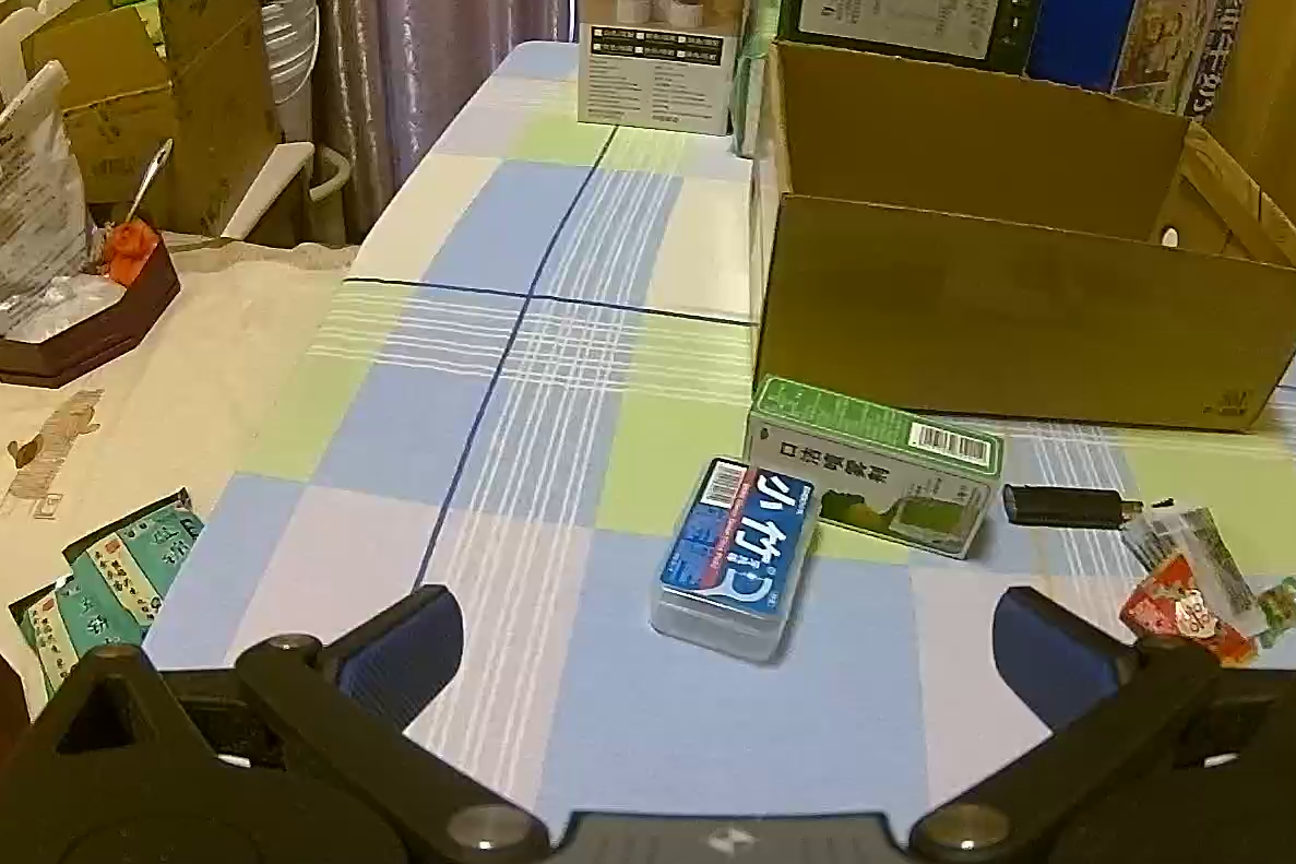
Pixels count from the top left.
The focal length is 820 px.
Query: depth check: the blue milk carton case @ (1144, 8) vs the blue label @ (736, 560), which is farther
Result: The blue milk carton case is more distant.
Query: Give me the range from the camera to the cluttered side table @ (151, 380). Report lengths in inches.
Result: 30.2 in or so.
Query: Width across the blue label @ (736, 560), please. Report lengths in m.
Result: The blue label @ (736, 560): about 0.050 m.
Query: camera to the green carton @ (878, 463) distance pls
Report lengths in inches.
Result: It's roughly 13.8 in from the lens.
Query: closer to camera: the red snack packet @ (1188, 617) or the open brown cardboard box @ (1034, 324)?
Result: The red snack packet sits closer.
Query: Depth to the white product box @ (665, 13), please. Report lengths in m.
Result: The depth is 0.604 m.
